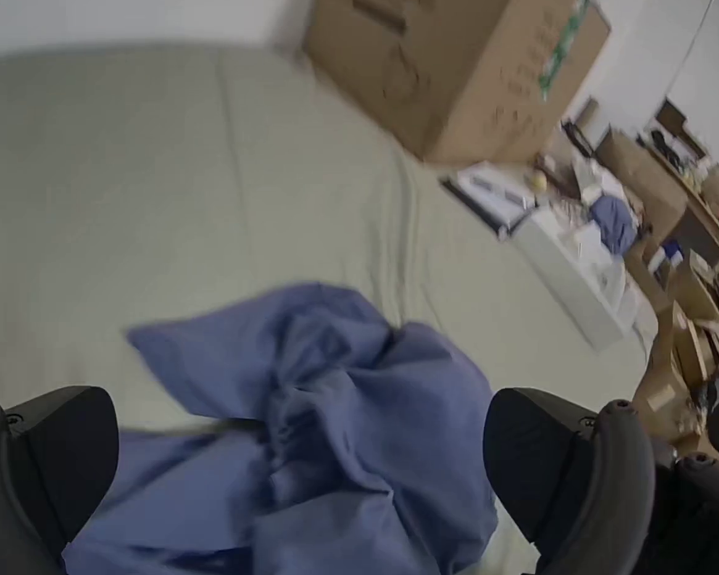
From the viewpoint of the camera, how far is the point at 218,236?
0.370 meters

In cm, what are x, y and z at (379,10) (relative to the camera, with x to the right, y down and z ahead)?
(6.8, -60.8, 61.7)

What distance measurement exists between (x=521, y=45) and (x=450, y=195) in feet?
1.076

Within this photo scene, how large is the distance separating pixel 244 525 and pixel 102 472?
0.199 m

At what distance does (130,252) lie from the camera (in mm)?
312

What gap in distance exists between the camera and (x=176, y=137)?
1.429ft

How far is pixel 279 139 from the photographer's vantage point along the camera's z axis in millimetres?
529

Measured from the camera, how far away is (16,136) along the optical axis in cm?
30.5

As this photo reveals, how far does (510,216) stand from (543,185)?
1.035 ft

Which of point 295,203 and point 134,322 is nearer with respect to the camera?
point 134,322

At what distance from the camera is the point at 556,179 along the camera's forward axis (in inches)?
35.34

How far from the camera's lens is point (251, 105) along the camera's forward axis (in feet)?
1.845

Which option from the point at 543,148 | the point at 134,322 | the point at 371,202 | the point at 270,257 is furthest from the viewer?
the point at 543,148

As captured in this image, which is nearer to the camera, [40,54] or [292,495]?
[292,495]

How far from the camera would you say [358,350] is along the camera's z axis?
0.333m

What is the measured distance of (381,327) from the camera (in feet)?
1.180

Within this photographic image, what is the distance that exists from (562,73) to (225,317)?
2.901 ft

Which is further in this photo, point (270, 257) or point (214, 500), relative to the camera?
point (270, 257)

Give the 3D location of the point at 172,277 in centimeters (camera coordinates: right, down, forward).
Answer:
(-18.7, -0.5, 31.9)

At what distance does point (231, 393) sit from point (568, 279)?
56.2 cm

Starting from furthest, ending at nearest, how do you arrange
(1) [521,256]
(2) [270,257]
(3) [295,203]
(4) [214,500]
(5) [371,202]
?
(1) [521,256]
(5) [371,202]
(3) [295,203]
(2) [270,257]
(4) [214,500]

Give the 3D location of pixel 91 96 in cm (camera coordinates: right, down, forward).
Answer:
(-45.5, -31.4, 41.1)

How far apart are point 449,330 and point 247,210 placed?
29.4 cm
